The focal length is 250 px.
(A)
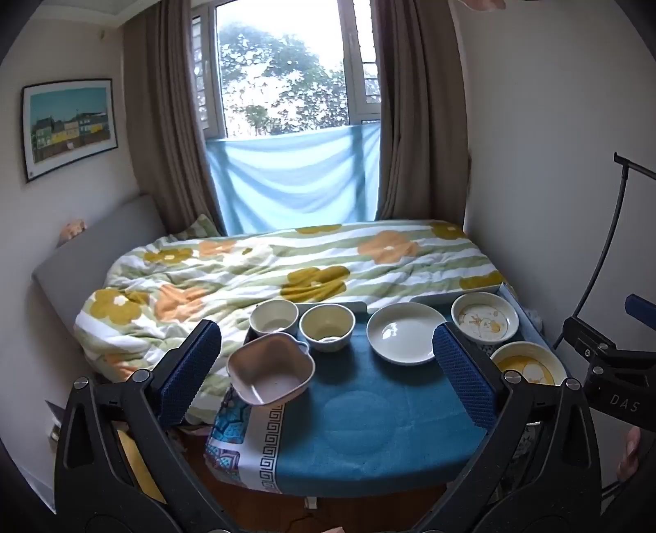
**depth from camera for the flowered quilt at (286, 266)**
1137 millimeters

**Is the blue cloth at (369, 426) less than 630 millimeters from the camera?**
Yes

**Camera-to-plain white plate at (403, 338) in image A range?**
496 millimeters

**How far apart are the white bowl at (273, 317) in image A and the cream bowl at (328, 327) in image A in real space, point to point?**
132 millimeters

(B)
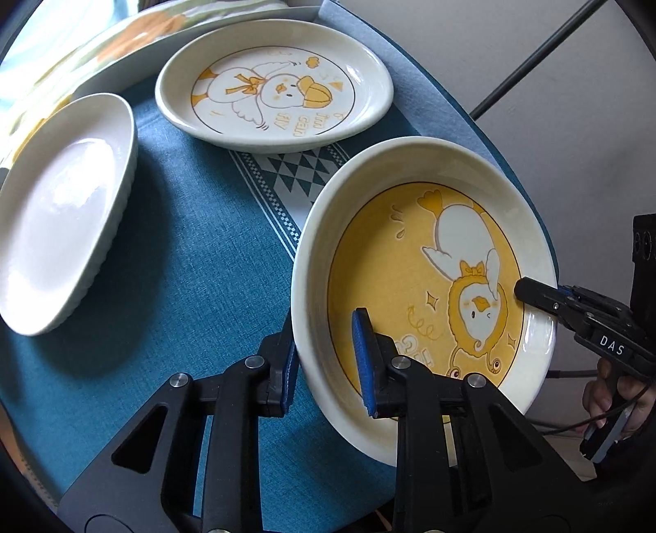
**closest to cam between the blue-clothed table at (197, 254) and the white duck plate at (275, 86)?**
The blue-clothed table

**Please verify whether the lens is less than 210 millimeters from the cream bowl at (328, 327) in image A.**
No

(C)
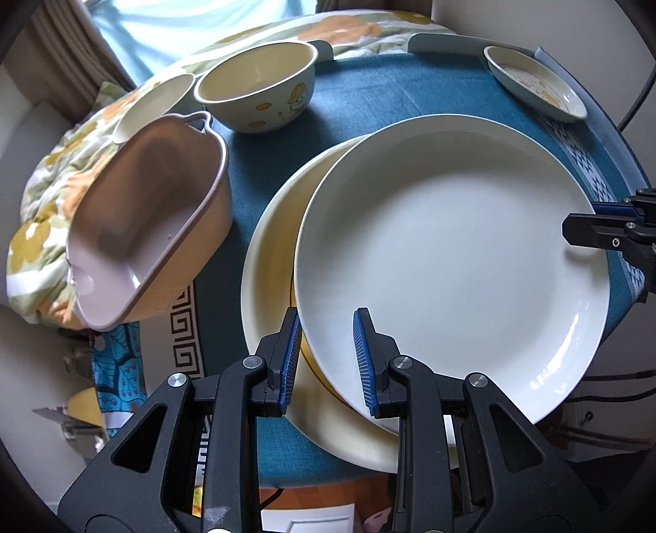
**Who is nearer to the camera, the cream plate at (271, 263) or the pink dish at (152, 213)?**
The cream plate

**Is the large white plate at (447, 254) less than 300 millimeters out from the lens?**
Yes

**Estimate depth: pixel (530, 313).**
94 millimeters

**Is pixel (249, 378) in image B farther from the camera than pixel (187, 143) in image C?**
No

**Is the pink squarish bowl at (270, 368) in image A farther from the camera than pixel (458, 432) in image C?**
Yes

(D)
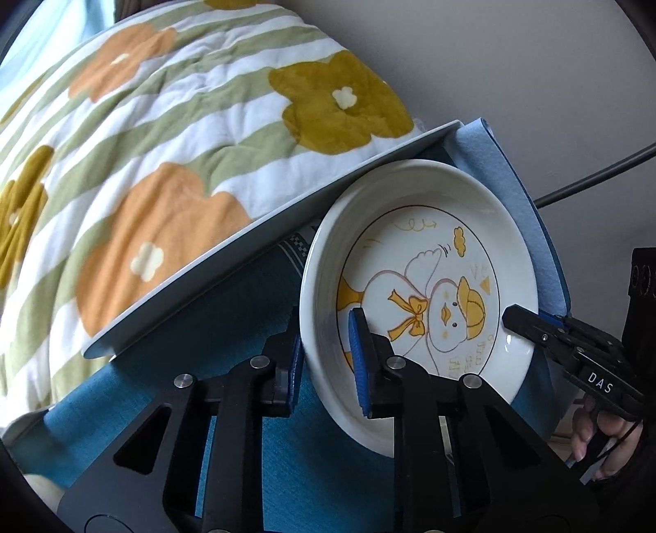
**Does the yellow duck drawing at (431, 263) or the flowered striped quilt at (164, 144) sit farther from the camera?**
The flowered striped quilt

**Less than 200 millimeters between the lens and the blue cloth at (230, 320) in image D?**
Yes

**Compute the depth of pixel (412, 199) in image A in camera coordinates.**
1476 millimeters

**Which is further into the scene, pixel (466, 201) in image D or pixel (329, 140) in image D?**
Pixel (329, 140) in image D

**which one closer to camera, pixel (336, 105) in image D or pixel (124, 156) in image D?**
Pixel (124, 156) in image D

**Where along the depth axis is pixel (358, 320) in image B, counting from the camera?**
103 millimeters

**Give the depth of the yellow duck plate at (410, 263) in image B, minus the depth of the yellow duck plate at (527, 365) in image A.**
-213 millimeters

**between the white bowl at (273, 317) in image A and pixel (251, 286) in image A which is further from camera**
Pixel (251, 286) in image A

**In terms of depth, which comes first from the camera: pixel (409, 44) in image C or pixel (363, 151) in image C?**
Pixel (363, 151) in image C

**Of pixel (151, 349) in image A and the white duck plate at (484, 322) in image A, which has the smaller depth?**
The white duck plate at (484, 322) in image A

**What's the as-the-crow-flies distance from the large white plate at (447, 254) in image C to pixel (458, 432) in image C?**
91 millimeters

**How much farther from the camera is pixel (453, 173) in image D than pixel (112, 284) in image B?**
42 millimeters

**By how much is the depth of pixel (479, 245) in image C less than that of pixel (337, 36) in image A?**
1072 millimeters

